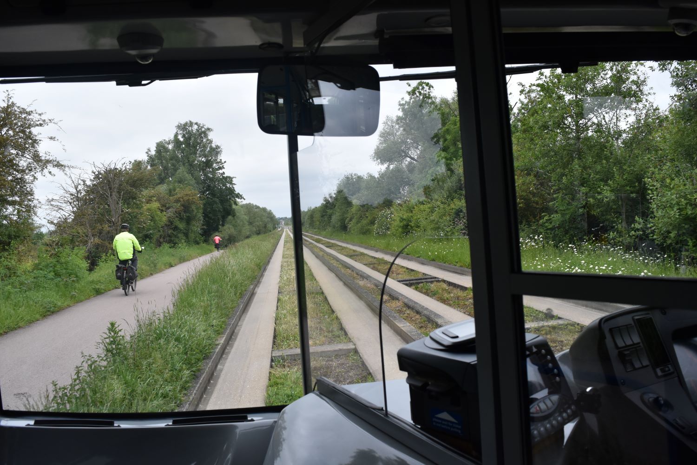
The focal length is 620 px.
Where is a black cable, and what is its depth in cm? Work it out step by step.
Pixel: (382, 298)
Opposite edges: (384, 415), (419, 237)
Size in the image = sqrt((419 - 384)^2 + (415 - 237)^2) = 181 px
Real size ≈ 38.9 cm
Depth = focal length * real size / size in the image = 620 * 38.9 / 181 = 133.2 cm
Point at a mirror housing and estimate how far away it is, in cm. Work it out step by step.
Pixel: (318, 100)
Opposite edges: (256, 98), (379, 101)
Size in the image = sqrt((379 - 256)^2 + (101 - 98)^2) = 123 px
Real size ≈ 30.1 cm
Depth = focal length * real size / size in the image = 620 * 30.1 / 123 = 151.7 cm
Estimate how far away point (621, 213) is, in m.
0.841
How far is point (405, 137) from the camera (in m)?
1.215
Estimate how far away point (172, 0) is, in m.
1.662
